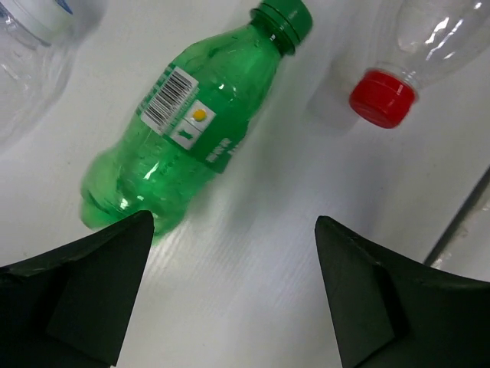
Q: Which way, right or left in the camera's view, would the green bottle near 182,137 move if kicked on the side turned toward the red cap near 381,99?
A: left
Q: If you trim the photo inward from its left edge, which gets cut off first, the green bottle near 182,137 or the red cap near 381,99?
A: the green bottle
